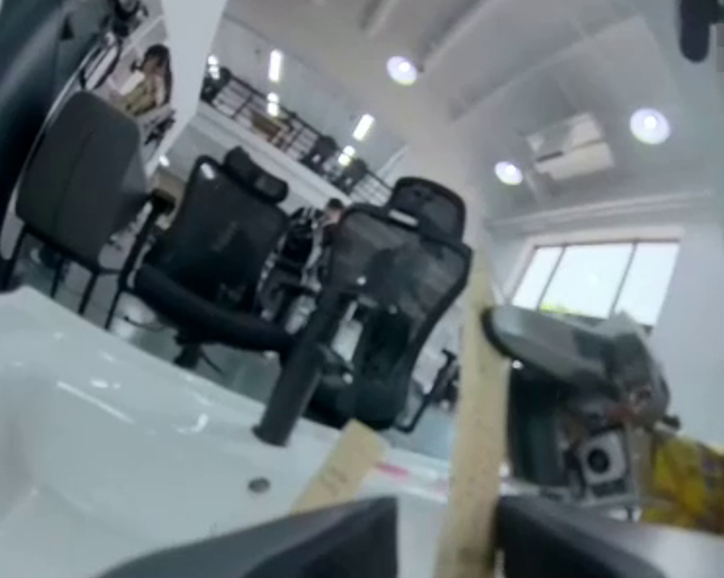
What's the camera's distance to pixel (324, 158)? Report lengths in feet. Answer in JSON. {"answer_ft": 19.1}
Tell me which of pixel (483, 308) and pixel (495, 135) is more distant from the lens. Answer in JSON. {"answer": "pixel (495, 135)"}
At what distance from the camera does pixel (479, 181) appear? Report lengths in feet. Answer in JSON. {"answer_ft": 19.2}
Taking 4.3 feet as the threshold, is pixel (429, 193) beyond it from the camera? Answer in JSON. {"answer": false}
From the camera's point of view, is pixel (686, 304) more than 3 feet away? Answer in JSON. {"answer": true}
Can you estimate how far pixel (324, 158) is from pixel (388, 481)? Report lengths in feet. Answer in JSON. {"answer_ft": 20.3}
